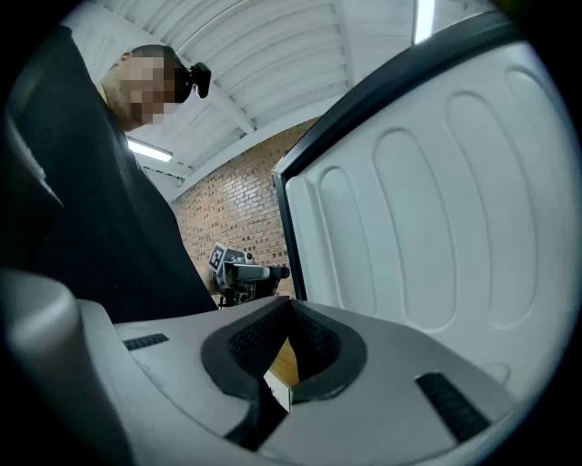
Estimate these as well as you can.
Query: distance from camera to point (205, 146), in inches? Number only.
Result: 79.3
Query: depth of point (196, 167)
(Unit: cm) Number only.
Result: 234.9
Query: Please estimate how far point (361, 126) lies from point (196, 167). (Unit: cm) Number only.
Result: 324.7
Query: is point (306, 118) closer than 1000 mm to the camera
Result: no
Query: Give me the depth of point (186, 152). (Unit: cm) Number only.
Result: 197.0
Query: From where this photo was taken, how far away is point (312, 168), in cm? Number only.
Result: 14.1
